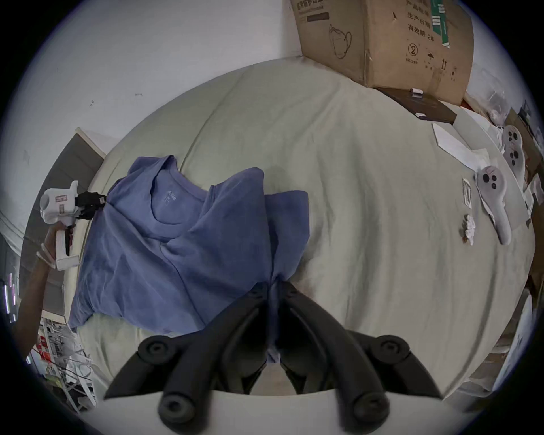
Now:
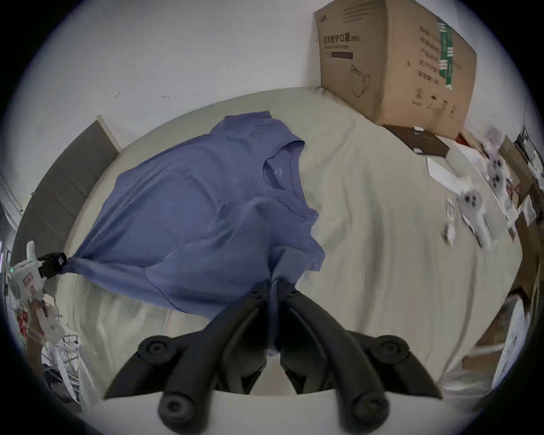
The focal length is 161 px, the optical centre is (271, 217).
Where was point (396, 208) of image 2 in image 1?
[399, 191]
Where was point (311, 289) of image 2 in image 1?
hidden
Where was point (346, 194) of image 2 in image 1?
[326, 176]
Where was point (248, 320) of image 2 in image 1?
on the gripper
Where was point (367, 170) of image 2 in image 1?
[355, 140]
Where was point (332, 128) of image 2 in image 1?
[310, 94]
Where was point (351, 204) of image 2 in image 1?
[333, 191]
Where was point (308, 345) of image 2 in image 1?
on the gripper
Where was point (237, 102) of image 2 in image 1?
[209, 85]
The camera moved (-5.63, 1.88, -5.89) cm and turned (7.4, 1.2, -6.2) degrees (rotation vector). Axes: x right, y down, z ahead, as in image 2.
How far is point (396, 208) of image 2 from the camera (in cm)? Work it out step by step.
Same point in image 1: (399, 191)
Lens distortion: too large to triangulate
Depth by eye ~ 20.2 cm
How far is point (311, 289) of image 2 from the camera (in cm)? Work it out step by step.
Same point in image 1: hidden, so can't triangulate
Depth by eye ~ 16.5 cm
